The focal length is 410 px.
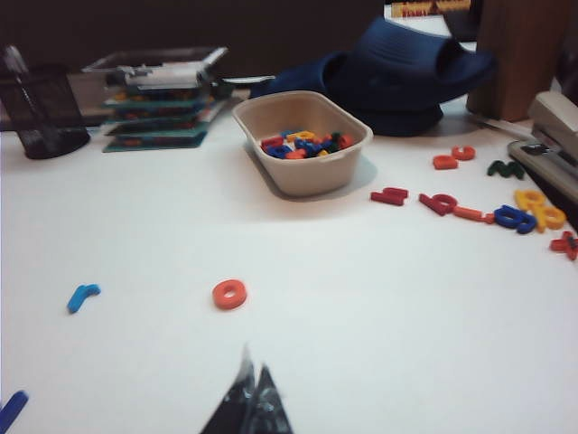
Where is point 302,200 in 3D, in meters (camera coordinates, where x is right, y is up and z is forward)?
(0.008, 0.015, 0.400)

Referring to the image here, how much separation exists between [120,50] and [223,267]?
0.510 m

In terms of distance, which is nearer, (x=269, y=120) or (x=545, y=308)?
(x=545, y=308)

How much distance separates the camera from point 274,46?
655 mm

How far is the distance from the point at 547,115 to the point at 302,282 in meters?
0.278

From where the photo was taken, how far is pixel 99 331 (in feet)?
0.933

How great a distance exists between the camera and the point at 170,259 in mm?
343

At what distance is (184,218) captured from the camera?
393mm

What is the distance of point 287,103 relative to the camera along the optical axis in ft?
1.697

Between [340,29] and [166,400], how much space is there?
0.577m

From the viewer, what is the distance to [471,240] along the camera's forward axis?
32.8 cm

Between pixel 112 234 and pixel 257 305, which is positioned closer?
pixel 257 305

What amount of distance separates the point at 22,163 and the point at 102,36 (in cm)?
25.3

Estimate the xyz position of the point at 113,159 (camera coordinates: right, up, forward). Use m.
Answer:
(-0.228, 0.070, 0.519)

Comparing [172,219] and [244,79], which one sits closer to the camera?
[172,219]

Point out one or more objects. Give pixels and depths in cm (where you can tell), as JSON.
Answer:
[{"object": "orange-red ring", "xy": [228, 294]}, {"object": "light blue letter", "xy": [83, 297], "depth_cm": 30.9}]

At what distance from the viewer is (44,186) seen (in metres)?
0.474

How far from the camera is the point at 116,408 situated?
0.234 metres
